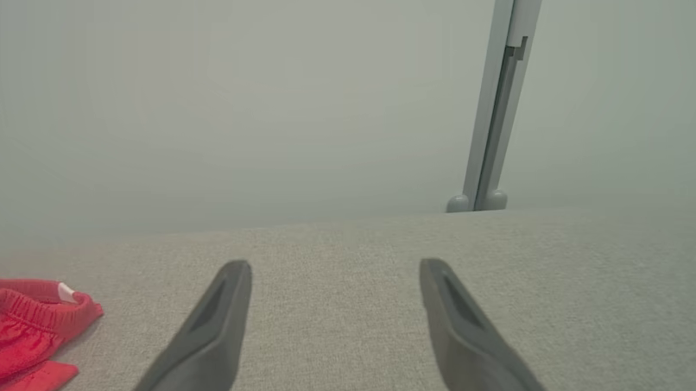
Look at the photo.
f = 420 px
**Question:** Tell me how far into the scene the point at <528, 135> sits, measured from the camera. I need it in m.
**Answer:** The camera is 0.749 m from the point at <528, 135>.

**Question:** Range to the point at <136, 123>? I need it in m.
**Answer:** Maybe 0.628 m.

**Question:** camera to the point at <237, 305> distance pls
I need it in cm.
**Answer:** Roughly 8.9 cm from the viewpoint.

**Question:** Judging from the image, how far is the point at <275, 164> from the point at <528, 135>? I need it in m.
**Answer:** My estimate is 0.435 m.

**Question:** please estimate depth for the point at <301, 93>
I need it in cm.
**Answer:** Roughly 64.9 cm from the viewpoint.

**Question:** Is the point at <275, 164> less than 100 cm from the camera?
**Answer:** yes

